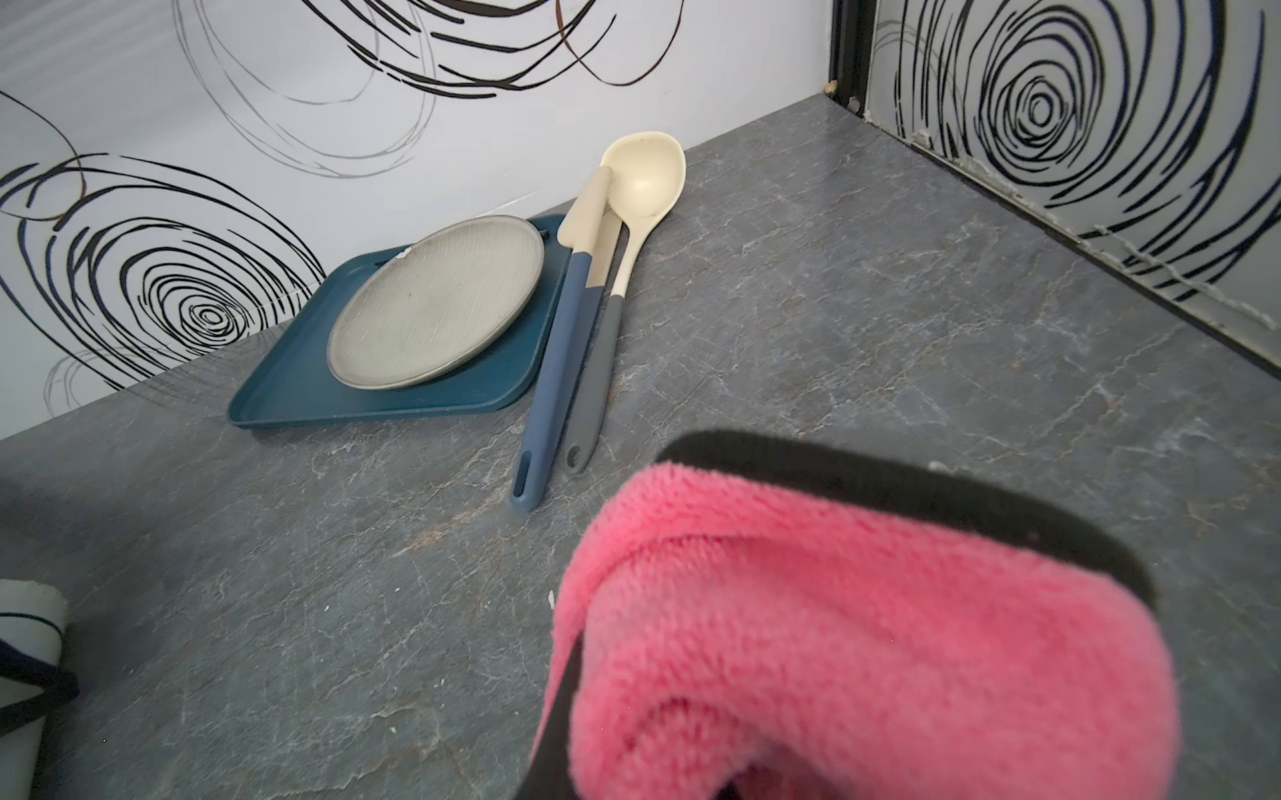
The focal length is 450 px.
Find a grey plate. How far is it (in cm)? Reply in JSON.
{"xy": [447, 295], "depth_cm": 40.7}
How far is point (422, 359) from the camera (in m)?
0.359
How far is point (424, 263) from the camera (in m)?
0.443
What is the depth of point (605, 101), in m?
0.460
